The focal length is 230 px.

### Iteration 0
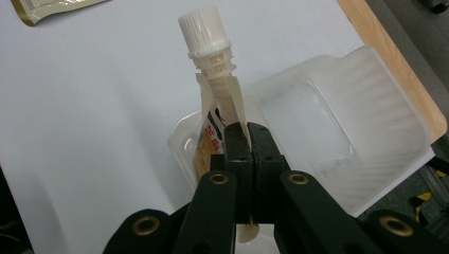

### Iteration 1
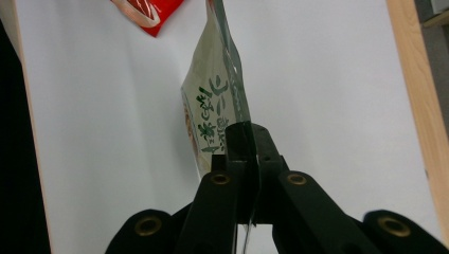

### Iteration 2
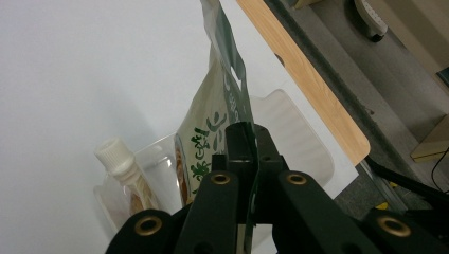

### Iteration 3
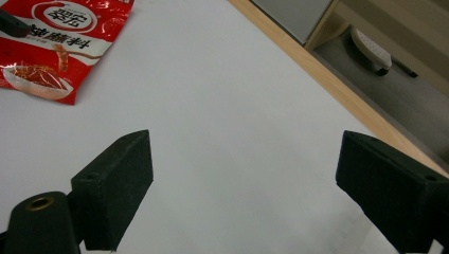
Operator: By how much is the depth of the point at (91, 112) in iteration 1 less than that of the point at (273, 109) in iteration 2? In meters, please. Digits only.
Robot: 0.064
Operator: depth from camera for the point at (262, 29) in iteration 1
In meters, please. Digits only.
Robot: 0.307
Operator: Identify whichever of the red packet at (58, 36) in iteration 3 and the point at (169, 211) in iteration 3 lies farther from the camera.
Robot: red packet at (58, 36) in iteration 3
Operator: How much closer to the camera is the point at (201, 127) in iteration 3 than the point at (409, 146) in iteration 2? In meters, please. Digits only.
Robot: 1.023
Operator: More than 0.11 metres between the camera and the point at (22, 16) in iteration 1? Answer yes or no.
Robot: yes
